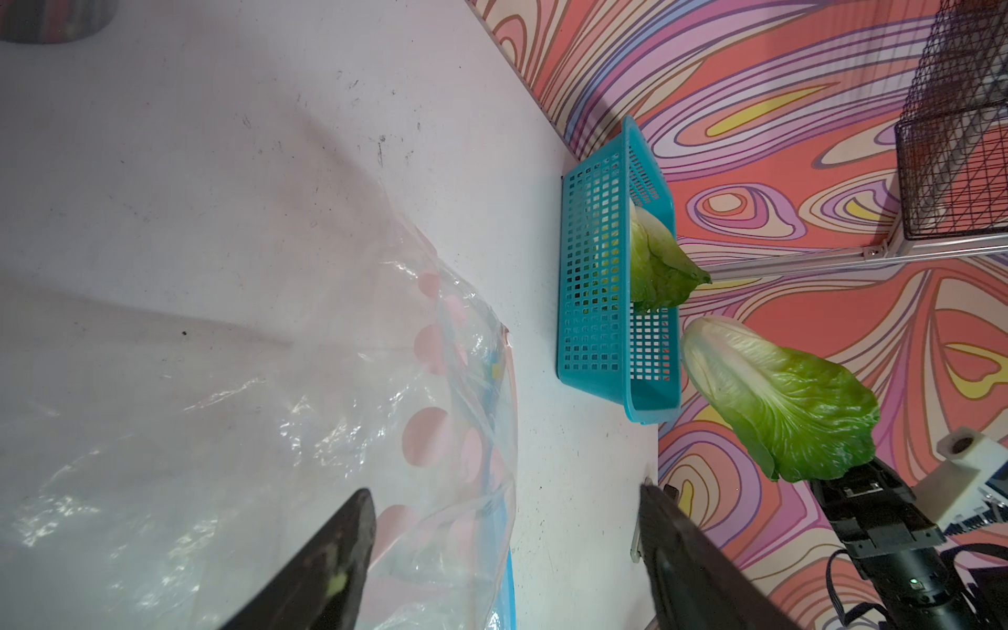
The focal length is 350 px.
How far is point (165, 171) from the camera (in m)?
0.169
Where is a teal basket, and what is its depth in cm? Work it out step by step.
Position in the image: (617, 346)
Endpoints: (610, 141), (619, 402)
Apparent size = √((619 - 610)² + (402 - 141)²) = 261 px
Real size ≈ 30.2 cm
Distance from the camera = focal length · real size / apparent size = 350 · 30.2 / 261 = 40.5 cm
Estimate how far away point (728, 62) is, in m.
0.437
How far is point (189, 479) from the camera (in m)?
0.168
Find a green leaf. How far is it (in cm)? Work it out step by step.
Position in the image: (793, 401)
Endpoints: (752, 457), (797, 350)
Apparent size = √((797 - 752)² + (457 - 350)²) = 116 px
Real size ≈ 11.5 cm
Distance from the camera = focal length · real size / apparent size = 350 · 11.5 / 116 = 34.7 cm
